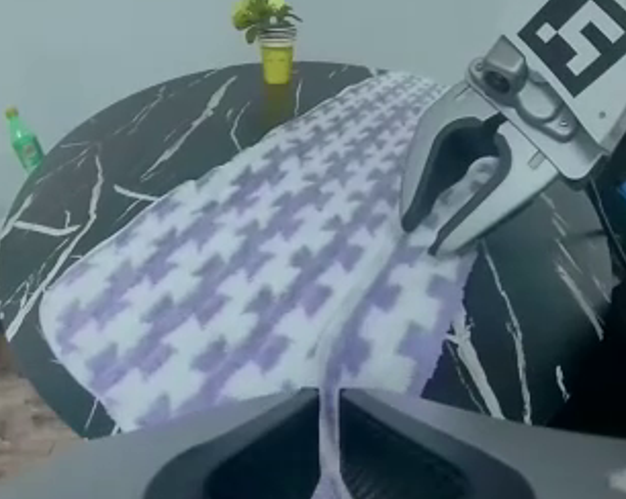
Estimate the camera's range to the point at column 555, row 403. Tell me briefly. The point at column 555, row 403 appears at a camera distance of 16.9 cm.
How far away does the point at column 432, row 162 sit from the point where this was shot? Tell me briefly. The camera sees the point at column 432, row 162 at a depth of 20.5 cm.
For this image, determine the depth of the point at column 326, row 172. Tell me briefly. The camera is separated from the point at column 326, row 172 by 32.2 cm.
the point at column 35, row 228 further than 11 cm from cam
Yes or no? yes
